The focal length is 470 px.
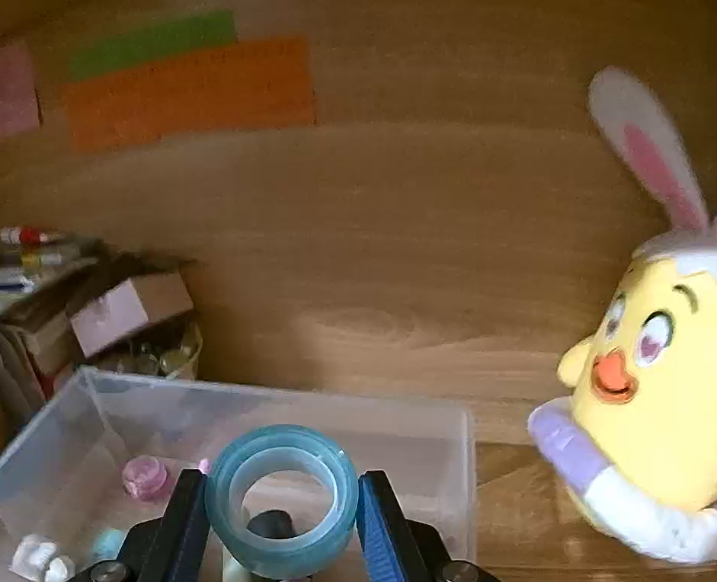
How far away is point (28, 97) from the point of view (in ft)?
1.03

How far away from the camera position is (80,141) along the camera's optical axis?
33.0 centimetres

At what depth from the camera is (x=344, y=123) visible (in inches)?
11.93

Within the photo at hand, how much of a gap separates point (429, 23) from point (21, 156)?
0.36m

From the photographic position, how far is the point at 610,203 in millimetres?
290

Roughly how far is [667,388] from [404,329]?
20.6cm

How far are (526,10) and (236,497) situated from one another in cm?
30.8

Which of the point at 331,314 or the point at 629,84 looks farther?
the point at 331,314

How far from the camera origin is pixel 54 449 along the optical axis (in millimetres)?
244

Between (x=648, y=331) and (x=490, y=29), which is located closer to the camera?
(x=648, y=331)

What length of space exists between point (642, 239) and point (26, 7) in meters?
0.51

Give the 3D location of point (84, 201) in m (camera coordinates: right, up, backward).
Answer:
(-0.232, 0.087, -0.354)

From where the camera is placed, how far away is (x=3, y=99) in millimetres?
316

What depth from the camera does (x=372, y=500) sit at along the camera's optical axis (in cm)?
10.2

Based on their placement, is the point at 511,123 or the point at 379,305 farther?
the point at 379,305

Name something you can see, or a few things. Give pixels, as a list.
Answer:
- clear plastic bin (464, 443)

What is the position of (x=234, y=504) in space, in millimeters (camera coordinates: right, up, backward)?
(-31, -55, -109)

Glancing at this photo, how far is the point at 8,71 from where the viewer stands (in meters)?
0.30
